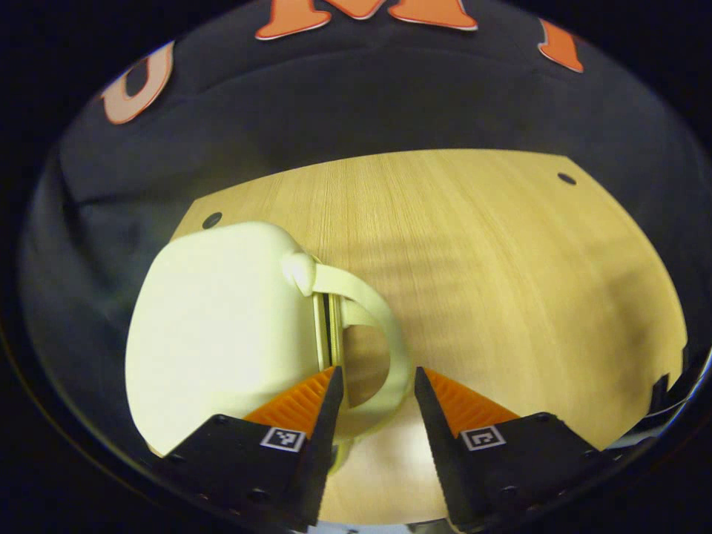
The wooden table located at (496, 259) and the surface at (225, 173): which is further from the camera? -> The surface at (225, 173).
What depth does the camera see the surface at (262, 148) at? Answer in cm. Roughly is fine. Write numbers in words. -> Forty-three centimetres.
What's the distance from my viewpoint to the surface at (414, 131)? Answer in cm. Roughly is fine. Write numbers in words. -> Forty-two centimetres.
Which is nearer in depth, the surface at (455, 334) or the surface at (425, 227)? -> The surface at (455, 334).
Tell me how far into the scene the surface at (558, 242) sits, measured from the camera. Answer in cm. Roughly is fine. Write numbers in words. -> Twenty-nine centimetres.
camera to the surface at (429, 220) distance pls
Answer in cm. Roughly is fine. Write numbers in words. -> Thirty-eight centimetres.
